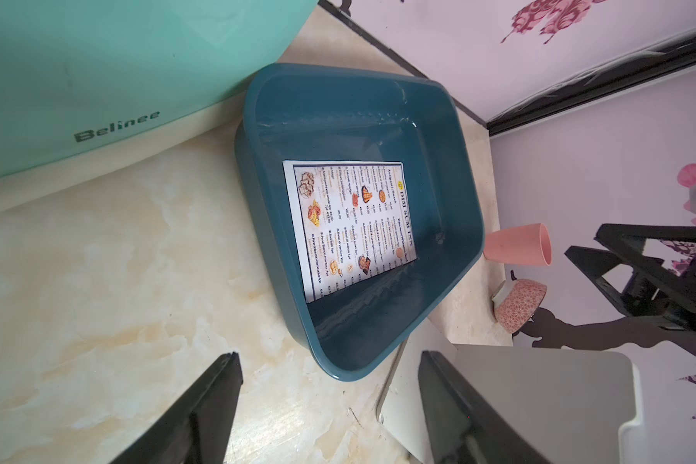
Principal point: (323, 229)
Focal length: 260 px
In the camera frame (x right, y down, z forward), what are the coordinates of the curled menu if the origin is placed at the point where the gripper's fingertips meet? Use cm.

(2.6, -7.0, 22.2)

